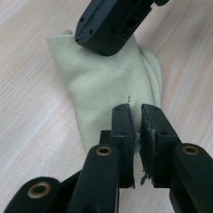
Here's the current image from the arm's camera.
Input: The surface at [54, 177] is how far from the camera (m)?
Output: approx. 0.117m
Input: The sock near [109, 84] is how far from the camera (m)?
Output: approx. 0.102m
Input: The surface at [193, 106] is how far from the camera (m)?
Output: approx. 0.135m
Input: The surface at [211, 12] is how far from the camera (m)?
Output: approx. 0.169m
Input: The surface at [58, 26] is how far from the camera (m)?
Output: approx. 0.159m
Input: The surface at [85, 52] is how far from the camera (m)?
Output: approx. 0.104m
